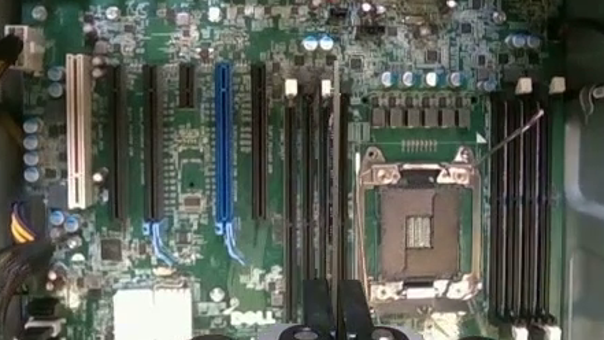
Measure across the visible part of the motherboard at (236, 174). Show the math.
True size ≈ 31.0 cm
Edges: (24, 189), (548, 154)
Size in pixels = sqrt((548 - 24)^2 + (189 - 154)^2) = 525 px
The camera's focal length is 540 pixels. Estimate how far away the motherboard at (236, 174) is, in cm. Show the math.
Distance from the camera = focal length * true size / size in pixels = 540 * 31.0 / 525 = 31.9 cm
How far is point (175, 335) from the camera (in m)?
0.312
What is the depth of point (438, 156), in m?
0.324
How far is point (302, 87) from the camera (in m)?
0.311
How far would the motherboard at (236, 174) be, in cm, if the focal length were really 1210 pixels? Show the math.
Distance from the camera = focal length * true size / size in pixels = 1210 * 31.0 / 525 = 71.4 cm
